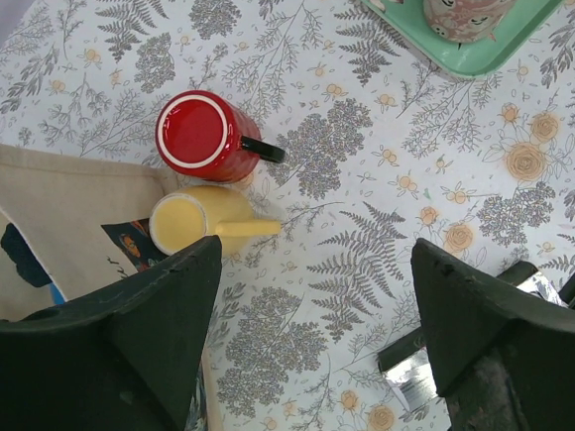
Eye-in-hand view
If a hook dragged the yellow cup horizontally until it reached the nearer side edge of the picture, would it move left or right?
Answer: Left.
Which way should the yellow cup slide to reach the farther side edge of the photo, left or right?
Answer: Right.
